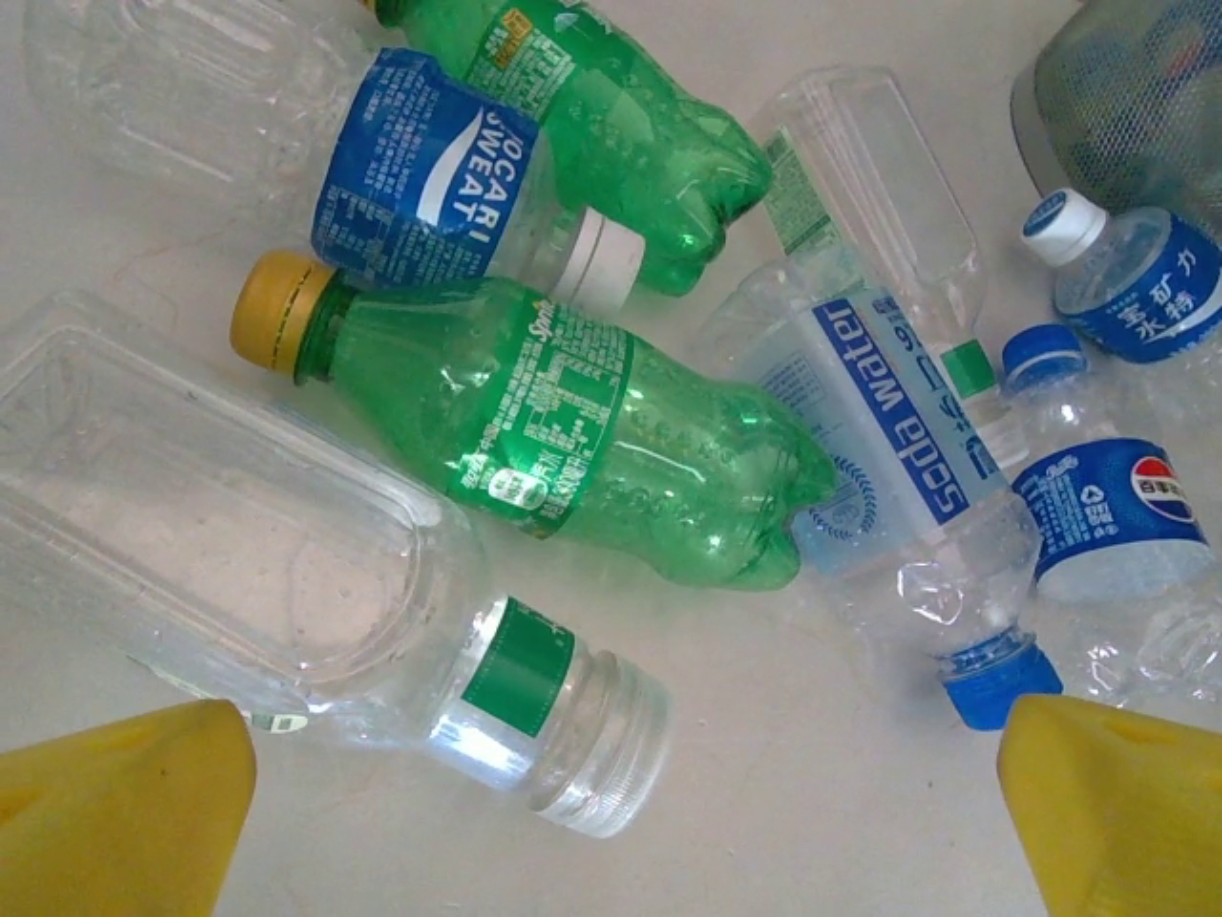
(1) Which of the yellow cap at 277,300 or the green bottle at 541,415 could be photographed in full against the smaller backdrop?
Solution: The yellow cap
(2) If a list named the green bottle at 541,415 as the compact one and the yellow cap at 277,300 as the bulky one, would the list contain an error?
Solution: Yes
(3) If a push sent the yellow cap at 277,300 sliding away from the blue cap at 982,696, which direction would it head from the camera's viewpoint, right or left?
Solution: Left
(4) Asked to hand over the left-hand one of the two as seen in the picture, which would you give, the green bottle at 541,415 or the blue cap at 982,696?
Solution: The green bottle
(5) Would you be wrong to say the yellow cap at 277,300 is in neither the centre nor the left of the picture?
Solution: Yes
